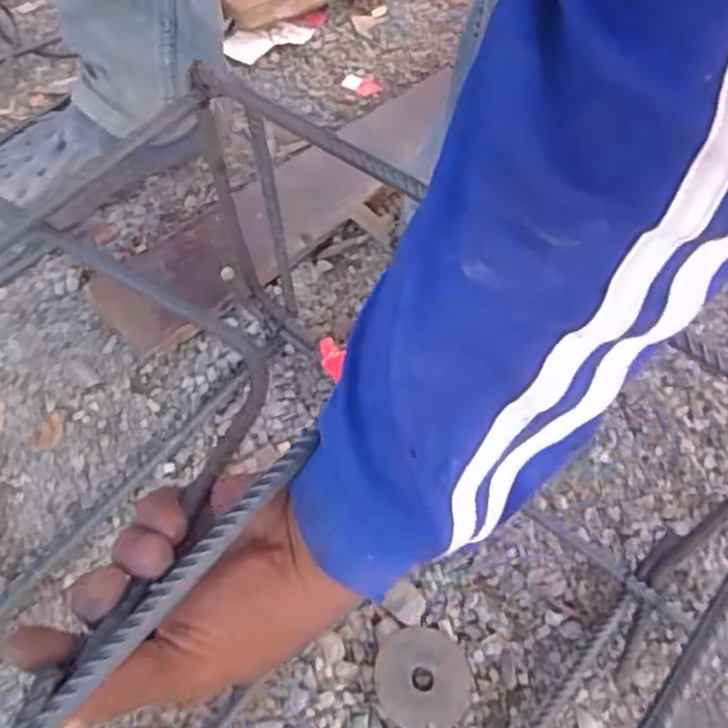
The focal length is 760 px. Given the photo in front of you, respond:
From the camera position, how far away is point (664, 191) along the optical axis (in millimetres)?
189

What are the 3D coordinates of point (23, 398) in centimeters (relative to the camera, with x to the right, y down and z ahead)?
(-27.7, 2.8, 62.5)

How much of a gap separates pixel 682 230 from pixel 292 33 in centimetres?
78.6

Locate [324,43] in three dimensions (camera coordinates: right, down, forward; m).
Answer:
(-0.046, -0.373, 0.876)

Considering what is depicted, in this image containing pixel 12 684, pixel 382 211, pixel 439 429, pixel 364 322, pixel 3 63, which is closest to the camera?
pixel 439 429

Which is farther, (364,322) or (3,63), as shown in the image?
(3,63)

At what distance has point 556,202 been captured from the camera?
0.204 m

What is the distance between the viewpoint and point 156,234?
71.5 centimetres

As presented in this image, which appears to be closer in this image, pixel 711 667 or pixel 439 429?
pixel 439 429

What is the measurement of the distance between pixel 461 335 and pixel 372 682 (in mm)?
352

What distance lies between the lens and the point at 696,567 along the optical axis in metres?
0.568

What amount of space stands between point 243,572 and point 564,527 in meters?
0.359

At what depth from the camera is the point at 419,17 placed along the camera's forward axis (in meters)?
0.916

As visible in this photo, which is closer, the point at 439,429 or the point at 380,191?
the point at 439,429

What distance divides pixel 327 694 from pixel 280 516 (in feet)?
0.830

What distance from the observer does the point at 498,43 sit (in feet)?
0.688

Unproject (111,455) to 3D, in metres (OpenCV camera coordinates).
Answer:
(-0.199, 0.072, 0.606)

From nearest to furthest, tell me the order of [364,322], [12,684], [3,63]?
[364,322] < [12,684] < [3,63]

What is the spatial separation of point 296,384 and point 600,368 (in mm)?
426

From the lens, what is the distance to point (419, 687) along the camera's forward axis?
0.512 meters

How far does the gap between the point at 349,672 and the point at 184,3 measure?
529 mm

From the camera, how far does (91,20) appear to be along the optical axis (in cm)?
63.3

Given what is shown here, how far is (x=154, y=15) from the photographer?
62.5 cm
